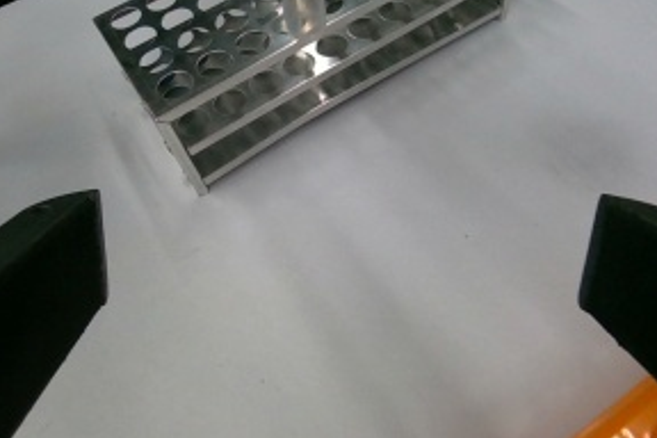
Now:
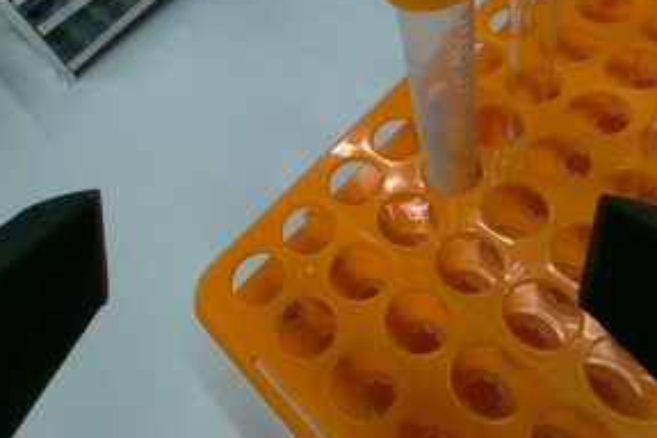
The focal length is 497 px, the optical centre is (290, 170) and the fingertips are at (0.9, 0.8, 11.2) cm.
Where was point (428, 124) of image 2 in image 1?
out of view
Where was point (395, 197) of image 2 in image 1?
out of view
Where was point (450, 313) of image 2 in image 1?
out of view
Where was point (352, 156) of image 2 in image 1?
out of view
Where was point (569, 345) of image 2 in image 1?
out of view
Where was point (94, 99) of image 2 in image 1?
[225, 223]
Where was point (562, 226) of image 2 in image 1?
out of view
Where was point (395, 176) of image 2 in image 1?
out of view
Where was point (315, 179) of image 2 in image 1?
out of view
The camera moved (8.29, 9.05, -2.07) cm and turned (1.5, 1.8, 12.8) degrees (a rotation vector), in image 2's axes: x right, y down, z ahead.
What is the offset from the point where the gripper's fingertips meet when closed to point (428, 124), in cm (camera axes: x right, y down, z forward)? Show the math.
Same point in image 1: out of view, so can't triangulate
Depth by eye ≈ 13.2 cm
Right of the camera = (x - centre x) · depth / focal length = (428 - 290) · 13.2 / 497 = 3.7 cm
Down from the camera = (y - centre y) · depth / focal length = (124 - 170) · 13.2 / 497 = -1.2 cm
Offset = (right, down, depth) - fingertips = (3.7, -1.2, 13.2) - (0.9, 0.8, 11.2) = (2.8, -2.0, 2.0) cm
Between the fingers? no
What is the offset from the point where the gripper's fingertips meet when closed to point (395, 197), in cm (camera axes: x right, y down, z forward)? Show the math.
Same point in image 1: out of view, so can't triangulate
Depth by eye ≈ 16.0 cm
Right of the camera = (x - centre x) · depth / focal length = (395 - 290) · 16.0 / 497 = 3.4 cm
Down from the camera = (y - centre y) · depth / focal length = (197 - 170) · 16.0 / 497 = 0.9 cm
Offset = (right, down, depth) - fingertips = (3.4, 0.9, 16.0) - (0.9, 0.8, 11.2) = (2.5, 0.1, 4.8) cm
Between the fingers? no
